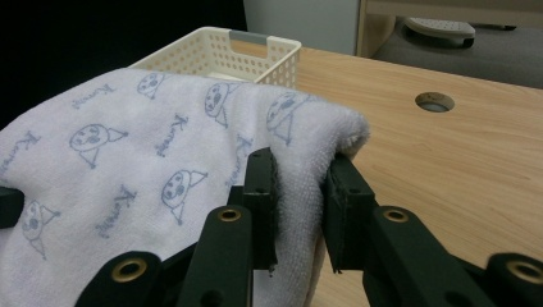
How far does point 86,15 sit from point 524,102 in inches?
49.23

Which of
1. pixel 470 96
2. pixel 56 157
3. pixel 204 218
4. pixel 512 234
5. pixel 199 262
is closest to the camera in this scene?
pixel 199 262

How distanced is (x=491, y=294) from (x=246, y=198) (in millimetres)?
57

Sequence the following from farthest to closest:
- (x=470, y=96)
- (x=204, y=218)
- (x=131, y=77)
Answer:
(x=470, y=96)
(x=131, y=77)
(x=204, y=218)

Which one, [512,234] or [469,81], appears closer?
[512,234]

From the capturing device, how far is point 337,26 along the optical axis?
1440mm

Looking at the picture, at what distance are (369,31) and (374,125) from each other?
1320mm

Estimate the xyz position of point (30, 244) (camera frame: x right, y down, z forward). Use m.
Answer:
(-0.106, 0.040, 0.122)

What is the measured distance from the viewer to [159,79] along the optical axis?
0.174 metres

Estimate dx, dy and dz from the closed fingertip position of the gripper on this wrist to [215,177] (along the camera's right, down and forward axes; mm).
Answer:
(-31, 3, 2)

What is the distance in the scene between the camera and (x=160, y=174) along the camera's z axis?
0.128 metres

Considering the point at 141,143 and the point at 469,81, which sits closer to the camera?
the point at 141,143

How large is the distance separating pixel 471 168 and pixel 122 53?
1.248 meters

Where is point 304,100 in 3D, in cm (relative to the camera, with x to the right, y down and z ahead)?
(1.2, -1.9, 10.3)

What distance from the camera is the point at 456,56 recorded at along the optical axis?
153.4 centimetres

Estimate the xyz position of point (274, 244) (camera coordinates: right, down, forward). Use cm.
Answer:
(0.1, 2.7, 8.2)

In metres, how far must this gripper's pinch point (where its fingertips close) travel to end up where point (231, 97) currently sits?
0.049

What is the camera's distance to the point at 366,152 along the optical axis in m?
0.337

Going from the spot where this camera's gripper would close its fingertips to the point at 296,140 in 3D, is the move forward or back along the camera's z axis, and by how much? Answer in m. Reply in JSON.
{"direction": "back", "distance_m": 0.020}

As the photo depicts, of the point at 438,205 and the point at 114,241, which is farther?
the point at 438,205

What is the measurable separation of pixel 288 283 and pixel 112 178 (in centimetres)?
9.4

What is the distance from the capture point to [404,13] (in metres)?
1.267

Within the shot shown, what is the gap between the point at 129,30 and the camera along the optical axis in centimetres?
112.7

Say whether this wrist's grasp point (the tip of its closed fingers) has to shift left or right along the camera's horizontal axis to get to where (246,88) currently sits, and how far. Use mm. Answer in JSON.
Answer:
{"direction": "left", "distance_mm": 20}

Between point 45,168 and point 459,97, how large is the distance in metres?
0.460

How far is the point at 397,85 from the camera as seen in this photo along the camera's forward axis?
0.430 meters

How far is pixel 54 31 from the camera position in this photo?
931 millimetres
